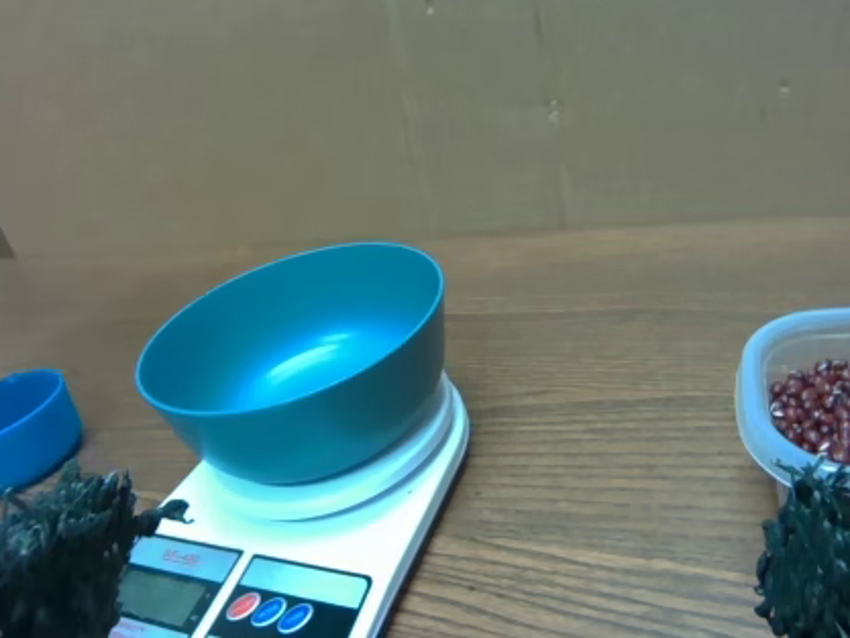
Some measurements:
Which way, right or left, should you tell someone standing behind the camera and facing the same way to turn so the blue scoop near 3,437 is straight ahead? left
The bowl near 288,371 would end up on which side, right or left, if the picture were turned through 180°? right
